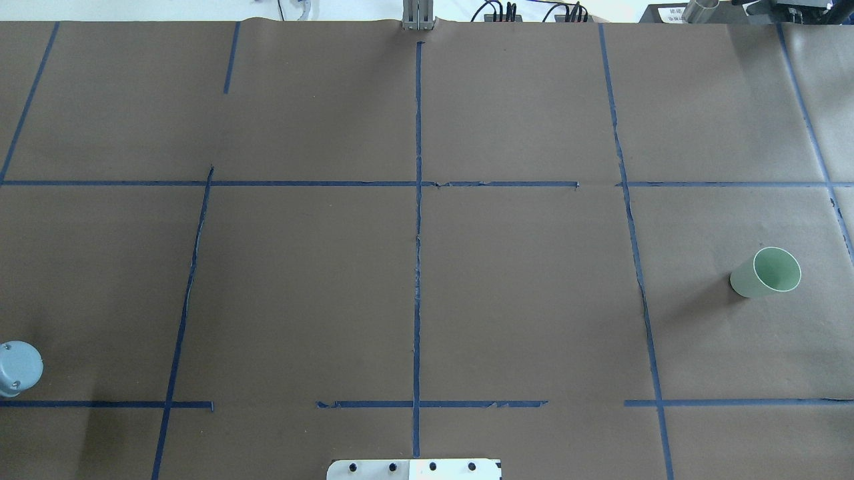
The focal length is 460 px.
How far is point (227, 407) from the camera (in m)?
0.751
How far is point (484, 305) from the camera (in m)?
0.817
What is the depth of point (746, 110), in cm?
97.0
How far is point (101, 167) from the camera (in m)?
0.900
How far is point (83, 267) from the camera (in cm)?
82.8
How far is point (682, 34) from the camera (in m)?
1.033
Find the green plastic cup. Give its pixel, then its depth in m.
(772, 270), 0.802 m
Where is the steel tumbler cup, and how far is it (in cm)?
(694, 13), 107.8 cm
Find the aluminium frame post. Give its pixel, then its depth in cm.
(417, 15), 99.2 cm
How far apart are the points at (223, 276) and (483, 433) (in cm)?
52.4
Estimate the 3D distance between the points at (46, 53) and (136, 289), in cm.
60.1
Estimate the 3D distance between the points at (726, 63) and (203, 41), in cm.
114.3
